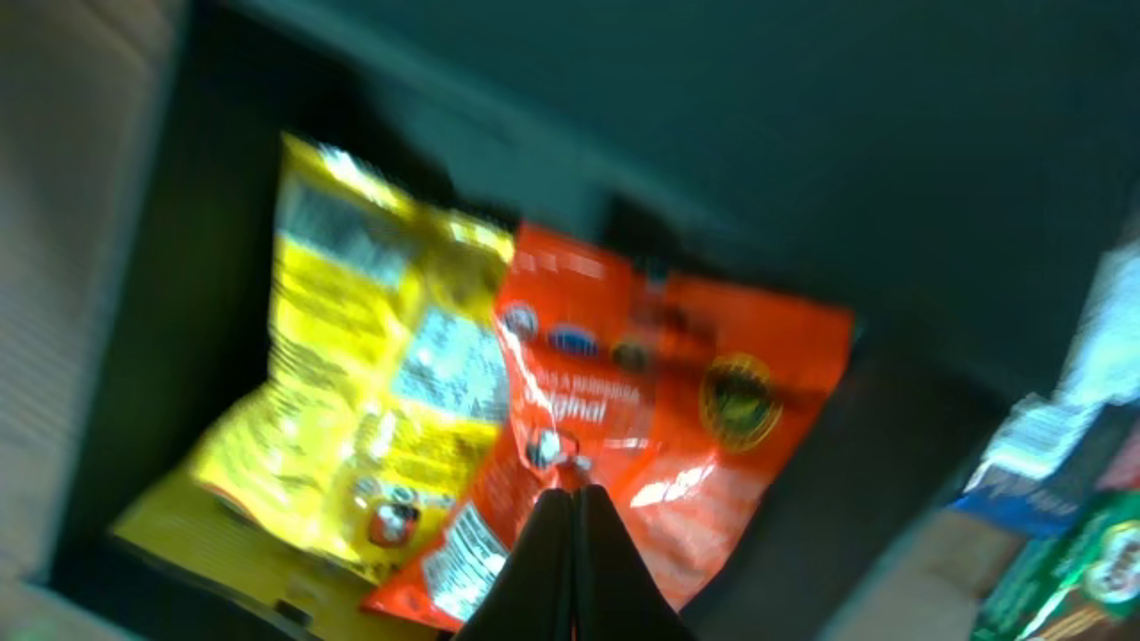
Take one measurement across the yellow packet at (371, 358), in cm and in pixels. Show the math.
Physical size ≈ 12.2 cm
Endpoints: (316, 552), (416, 202)
Size in pixels = √((416 − 316)² + (552 − 202)²) = 364 px
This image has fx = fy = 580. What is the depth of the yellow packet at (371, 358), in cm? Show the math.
Depth = focal length × physical size / size in pixels = 580 × 12.2 / 364 = 19.4 cm
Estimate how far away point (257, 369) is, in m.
0.226
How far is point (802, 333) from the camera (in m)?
0.184
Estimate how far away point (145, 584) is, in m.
0.184
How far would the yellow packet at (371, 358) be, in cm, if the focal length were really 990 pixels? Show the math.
Depth = focal length × physical size / size in pixels = 990 × 12.2 / 364 = 33.2 cm
